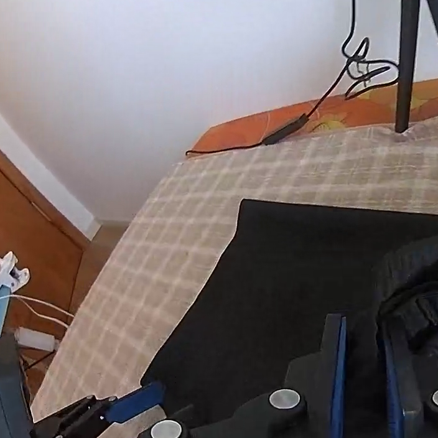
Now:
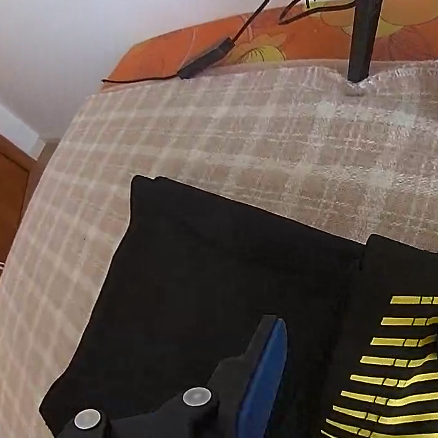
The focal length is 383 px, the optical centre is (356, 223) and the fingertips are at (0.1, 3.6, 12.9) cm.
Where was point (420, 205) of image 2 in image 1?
out of view
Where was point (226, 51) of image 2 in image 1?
[302, 124]
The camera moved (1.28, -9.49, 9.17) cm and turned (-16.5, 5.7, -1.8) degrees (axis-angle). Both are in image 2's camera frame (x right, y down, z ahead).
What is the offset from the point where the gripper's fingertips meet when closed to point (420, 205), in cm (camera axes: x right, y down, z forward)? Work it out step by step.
In image 1: out of view, so can't triangulate
Depth ~ 18.8 cm
Right of the camera = (x - centre x) * depth / focal length = (420 - 356) * 18.8 / 383 = 3.1 cm
Down from the camera = (y - centre y) * depth / focal length = (205 - 223) * 18.8 / 383 = -0.9 cm
From the fingertips = (right, down, depth) - fingertips = (3.1, -0.9, 18.8) - (0.1, 3.6, 12.9) = (3.0, -4.5, 5.9) cm
Between the fingers? no
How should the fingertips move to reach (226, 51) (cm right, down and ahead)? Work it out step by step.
In image 1: (302, 124)
Lens distortion: too large to triangulate
Depth ~ 29.1 cm
Right of the camera ~ -11.1 cm
Down from the camera ~ -14.7 cm
From the fingertips = (right, down, depth) - fingertips = (-11.1, -14.7, 29.1) - (0.1, 3.6, 12.9) = (-11.2, -18.3, 16.2) cm
Between the fingers? no
